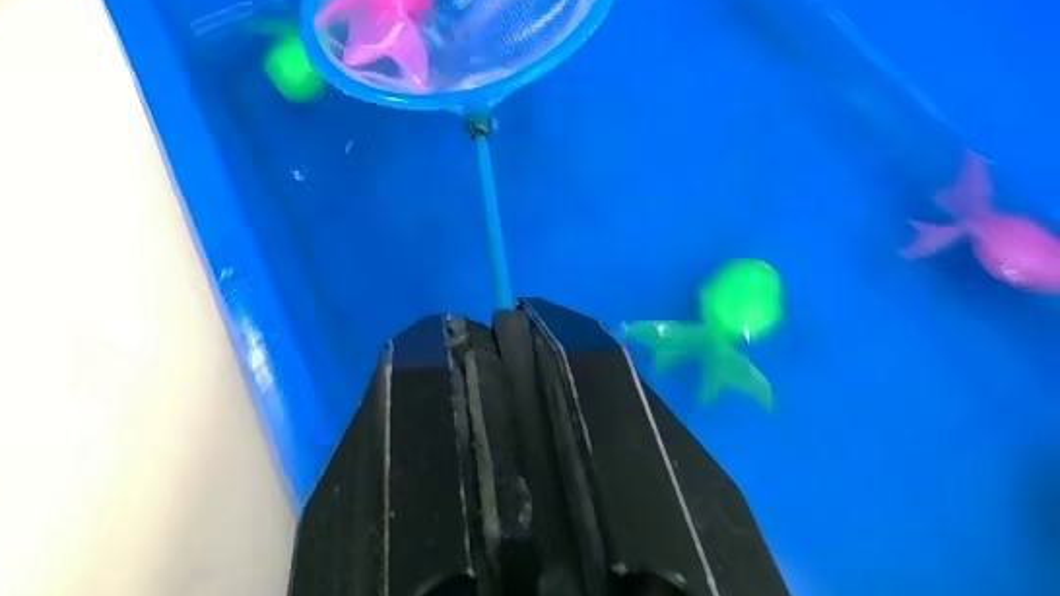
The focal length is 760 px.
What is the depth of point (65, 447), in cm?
21.3
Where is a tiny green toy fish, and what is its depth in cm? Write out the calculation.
Position in the image: (742, 298)
Opposite edges: (640, 322), (765, 334)
Apparent span = √((765 - 640)² + (334 - 322)²) = 126 px
Physical span ≈ 3.0 cm
Distance from the camera = focal length · physical span / apparent span = 760 · 3.0 / 126 = 18.1 cm
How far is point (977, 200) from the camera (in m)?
0.195
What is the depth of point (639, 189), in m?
0.210
